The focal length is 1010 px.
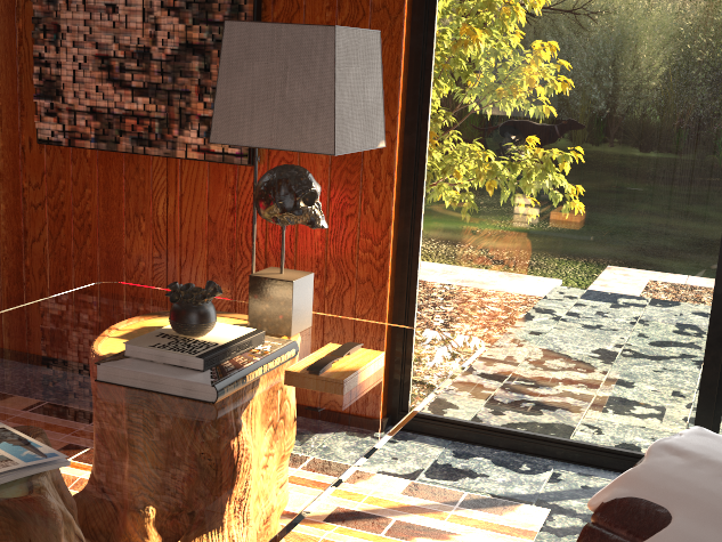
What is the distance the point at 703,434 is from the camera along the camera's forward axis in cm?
219

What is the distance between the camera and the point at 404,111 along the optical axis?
11.2 feet

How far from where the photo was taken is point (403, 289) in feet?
11.6

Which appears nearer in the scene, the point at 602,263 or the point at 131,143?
the point at 602,263

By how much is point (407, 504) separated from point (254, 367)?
111cm

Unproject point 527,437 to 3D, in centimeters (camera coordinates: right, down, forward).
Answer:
(58, 58, 347)

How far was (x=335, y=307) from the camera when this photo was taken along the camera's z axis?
11.7 ft

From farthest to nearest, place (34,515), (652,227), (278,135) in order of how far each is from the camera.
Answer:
(652,227)
(278,135)
(34,515)

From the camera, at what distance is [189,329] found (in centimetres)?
215

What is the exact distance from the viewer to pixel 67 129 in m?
3.81

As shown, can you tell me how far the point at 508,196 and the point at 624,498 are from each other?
1491 millimetres

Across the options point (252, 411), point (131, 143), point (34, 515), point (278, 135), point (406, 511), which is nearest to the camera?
point (34, 515)

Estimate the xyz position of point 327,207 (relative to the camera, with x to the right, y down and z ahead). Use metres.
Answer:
(-0.11, -0.22, 3.52)

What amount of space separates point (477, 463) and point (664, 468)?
4.38 ft

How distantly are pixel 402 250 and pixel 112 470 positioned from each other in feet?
6.54

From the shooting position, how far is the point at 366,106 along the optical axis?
7.85 feet

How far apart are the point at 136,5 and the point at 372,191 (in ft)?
3.48

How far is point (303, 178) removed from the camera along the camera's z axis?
94.9 inches

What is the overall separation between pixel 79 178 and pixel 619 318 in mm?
2073

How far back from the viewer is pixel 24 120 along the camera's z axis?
3.94 metres

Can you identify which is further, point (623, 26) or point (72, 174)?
point (72, 174)

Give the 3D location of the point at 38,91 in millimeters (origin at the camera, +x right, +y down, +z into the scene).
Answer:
(-1198, -663, 3824)

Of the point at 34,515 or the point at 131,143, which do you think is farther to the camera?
the point at 131,143
